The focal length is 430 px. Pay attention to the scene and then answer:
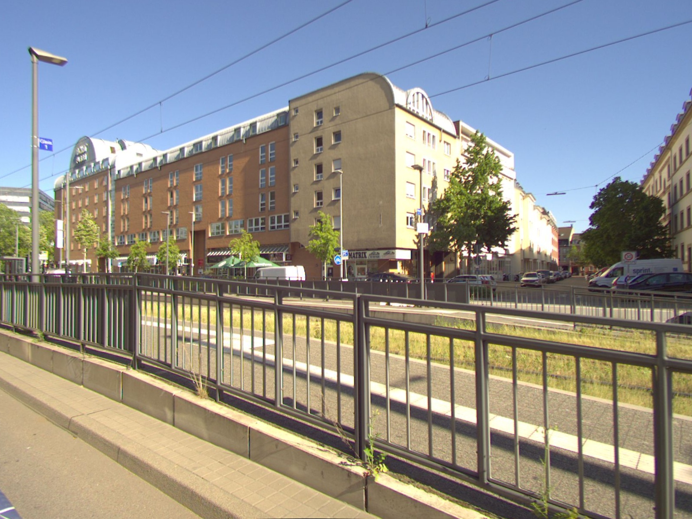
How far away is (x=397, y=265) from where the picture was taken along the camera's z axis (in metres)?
41.2

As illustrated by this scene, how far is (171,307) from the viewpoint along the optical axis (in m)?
18.3

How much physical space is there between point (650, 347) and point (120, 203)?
7846 centimetres

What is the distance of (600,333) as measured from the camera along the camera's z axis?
9.62 m

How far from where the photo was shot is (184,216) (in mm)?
59656

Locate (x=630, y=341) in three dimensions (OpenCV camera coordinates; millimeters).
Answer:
(5702, 1589, 9157)

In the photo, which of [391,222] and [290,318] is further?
[391,222]

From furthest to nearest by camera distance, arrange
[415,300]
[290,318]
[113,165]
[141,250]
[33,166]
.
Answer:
[113,165], [141,250], [415,300], [290,318], [33,166]

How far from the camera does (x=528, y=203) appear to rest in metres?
70.5

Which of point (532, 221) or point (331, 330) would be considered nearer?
point (331, 330)

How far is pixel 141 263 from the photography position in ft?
188

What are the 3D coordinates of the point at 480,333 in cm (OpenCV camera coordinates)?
(320, 172, 1062)

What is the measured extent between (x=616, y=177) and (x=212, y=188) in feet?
161

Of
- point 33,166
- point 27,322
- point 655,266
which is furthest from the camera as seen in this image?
point 655,266

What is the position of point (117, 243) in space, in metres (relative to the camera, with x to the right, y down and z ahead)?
(-40.44, -2.80, 73.60)

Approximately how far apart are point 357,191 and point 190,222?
29024 mm

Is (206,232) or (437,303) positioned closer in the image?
(437,303)

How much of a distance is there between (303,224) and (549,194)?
24404mm

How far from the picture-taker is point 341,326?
11974 millimetres

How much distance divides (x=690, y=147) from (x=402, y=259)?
2768 centimetres

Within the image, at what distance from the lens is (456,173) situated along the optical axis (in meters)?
42.3

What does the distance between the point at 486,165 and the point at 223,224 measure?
105 feet

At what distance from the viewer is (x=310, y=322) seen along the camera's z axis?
12747 millimetres
